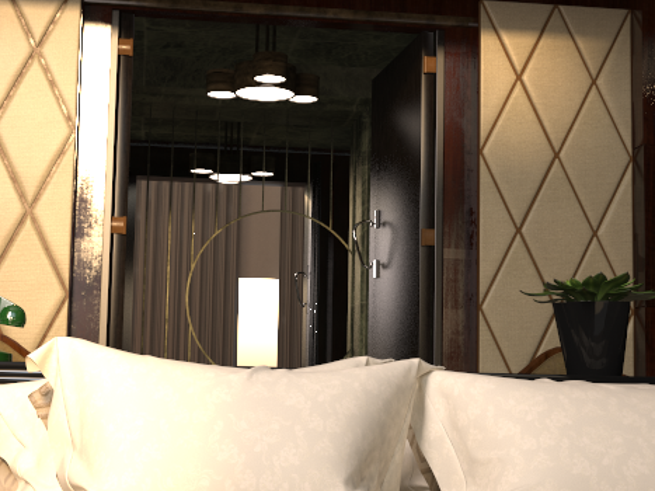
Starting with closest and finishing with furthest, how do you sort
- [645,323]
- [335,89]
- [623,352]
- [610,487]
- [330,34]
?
1. [610,487]
2. [623,352]
3. [645,323]
4. [330,34]
5. [335,89]

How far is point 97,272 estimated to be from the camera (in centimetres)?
455

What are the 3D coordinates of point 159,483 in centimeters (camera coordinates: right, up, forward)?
(-20, -28, 146)

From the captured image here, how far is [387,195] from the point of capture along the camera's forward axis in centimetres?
527

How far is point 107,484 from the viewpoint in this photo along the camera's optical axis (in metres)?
1.47

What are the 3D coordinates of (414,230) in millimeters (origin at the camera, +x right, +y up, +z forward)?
(339, 57, 4863)

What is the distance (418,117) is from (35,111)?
147cm

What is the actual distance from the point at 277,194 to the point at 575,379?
4277 mm

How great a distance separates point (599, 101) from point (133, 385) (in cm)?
354

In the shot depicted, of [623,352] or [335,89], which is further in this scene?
[335,89]

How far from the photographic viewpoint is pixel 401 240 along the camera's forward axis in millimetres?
5030

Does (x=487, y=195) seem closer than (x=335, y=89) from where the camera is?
Yes

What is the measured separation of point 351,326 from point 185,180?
1.15 meters

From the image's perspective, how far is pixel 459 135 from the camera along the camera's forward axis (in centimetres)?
482

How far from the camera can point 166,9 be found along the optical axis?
4705 mm

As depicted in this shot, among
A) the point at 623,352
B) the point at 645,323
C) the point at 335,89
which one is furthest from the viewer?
the point at 335,89

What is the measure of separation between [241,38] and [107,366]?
4417mm

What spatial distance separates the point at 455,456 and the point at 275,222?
15.9ft

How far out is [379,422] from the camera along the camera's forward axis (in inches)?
62.7

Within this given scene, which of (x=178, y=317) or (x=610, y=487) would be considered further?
(x=178, y=317)

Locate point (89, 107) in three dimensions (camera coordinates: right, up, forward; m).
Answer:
(-0.89, 0.51, 4.61)

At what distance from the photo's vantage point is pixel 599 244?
185 inches

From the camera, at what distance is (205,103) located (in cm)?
631
